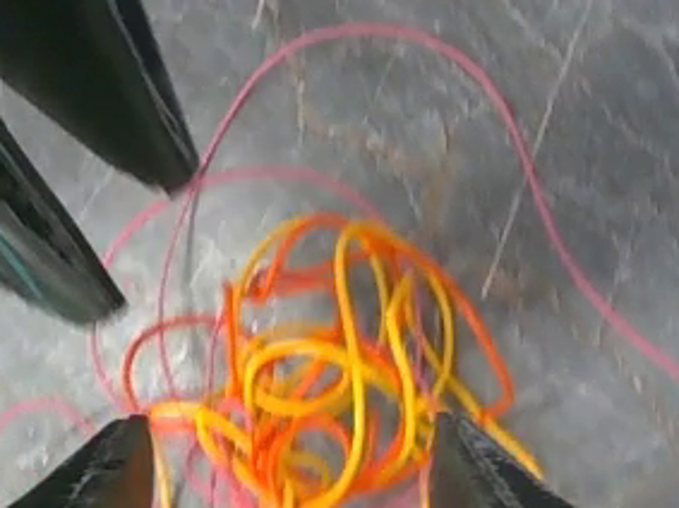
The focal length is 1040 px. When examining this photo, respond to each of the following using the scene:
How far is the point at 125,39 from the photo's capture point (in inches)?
6.03

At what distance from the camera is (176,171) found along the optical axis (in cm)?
17.8

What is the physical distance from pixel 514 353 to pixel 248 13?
10.9 cm

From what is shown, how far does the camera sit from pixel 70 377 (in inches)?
10.80

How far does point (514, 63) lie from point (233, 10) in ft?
0.241

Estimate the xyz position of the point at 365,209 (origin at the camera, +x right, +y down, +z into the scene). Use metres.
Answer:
(0.006, -0.010, 0.253)

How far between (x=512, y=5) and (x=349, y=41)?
0.040 metres

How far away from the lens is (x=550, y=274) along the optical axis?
238 millimetres

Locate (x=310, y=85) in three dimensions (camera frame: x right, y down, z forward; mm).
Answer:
(-7, -41, 259)

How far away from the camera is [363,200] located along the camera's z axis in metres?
0.253

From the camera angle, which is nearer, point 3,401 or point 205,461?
point 205,461

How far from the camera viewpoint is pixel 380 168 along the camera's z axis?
0.252 metres

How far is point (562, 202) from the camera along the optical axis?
0.782ft

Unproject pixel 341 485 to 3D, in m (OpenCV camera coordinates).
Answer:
(0.000, 0.054, 0.240)

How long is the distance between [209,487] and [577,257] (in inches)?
4.19

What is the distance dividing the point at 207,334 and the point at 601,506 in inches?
4.08

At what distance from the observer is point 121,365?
0.884 ft

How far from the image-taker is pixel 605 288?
0.767 ft

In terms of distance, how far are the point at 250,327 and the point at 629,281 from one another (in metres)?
0.091
